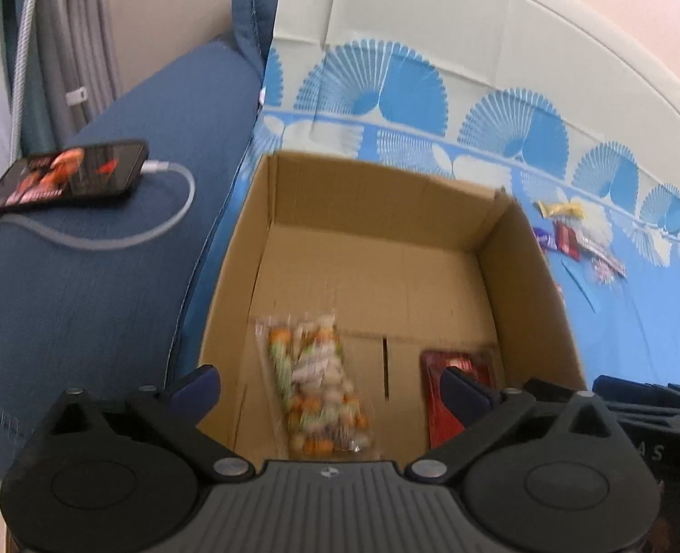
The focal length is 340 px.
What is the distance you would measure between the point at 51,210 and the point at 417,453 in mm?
367

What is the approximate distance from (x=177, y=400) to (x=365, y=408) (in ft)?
0.700

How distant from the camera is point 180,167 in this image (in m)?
0.236

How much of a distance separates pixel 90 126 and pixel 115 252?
0.204 meters

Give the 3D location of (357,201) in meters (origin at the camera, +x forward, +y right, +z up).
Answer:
(0.367, 0.019, 0.083)

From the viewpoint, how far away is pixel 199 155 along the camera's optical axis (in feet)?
1.065

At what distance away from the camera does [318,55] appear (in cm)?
48.8

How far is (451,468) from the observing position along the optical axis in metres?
0.058

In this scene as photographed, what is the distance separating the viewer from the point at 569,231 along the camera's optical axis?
52.5 cm

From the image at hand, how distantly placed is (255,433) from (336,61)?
1.821 feet

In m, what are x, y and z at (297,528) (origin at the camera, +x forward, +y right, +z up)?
(0.042, -0.007, -0.040)

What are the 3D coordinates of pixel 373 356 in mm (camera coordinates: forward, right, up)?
(316, 32, -76)

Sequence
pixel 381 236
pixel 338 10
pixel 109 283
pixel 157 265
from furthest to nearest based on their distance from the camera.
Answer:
pixel 338 10 > pixel 381 236 > pixel 157 265 > pixel 109 283

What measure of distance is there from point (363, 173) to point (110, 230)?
244 millimetres

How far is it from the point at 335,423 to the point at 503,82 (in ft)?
2.048

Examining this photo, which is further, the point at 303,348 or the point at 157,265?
the point at 303,348

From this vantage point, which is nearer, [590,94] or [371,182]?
[371,182]

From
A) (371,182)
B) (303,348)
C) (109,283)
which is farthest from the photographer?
(371,182)

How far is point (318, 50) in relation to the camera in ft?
1.582

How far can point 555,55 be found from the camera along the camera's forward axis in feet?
1.491

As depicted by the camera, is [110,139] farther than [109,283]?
Yes

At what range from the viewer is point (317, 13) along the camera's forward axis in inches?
17.49

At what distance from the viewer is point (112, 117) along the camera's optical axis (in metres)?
0.291
